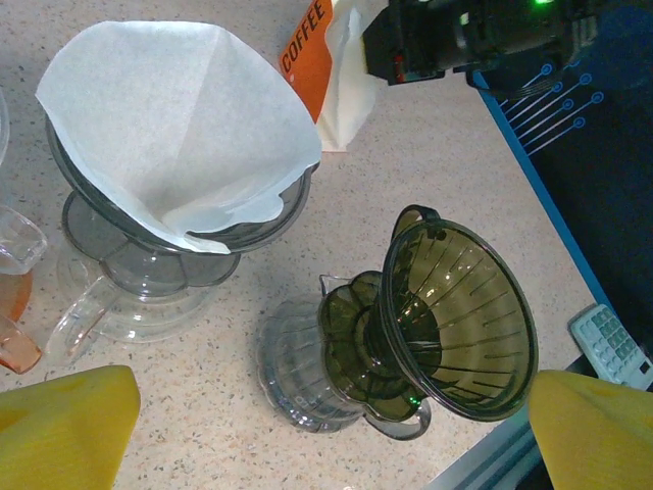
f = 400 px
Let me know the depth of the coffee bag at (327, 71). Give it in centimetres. Roughly 40.0 centimetres.
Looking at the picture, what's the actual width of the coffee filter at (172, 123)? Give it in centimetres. Roughly 9.3 centimetres.
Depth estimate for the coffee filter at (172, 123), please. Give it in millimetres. Roughly 190 millimetres.
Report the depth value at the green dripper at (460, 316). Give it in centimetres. Roughly 24.9 centimetres.
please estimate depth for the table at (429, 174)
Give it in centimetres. Roughly 53.4 centimetres.
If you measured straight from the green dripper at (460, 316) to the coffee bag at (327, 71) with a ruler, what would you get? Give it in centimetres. Roughly 27.9 centimetres.
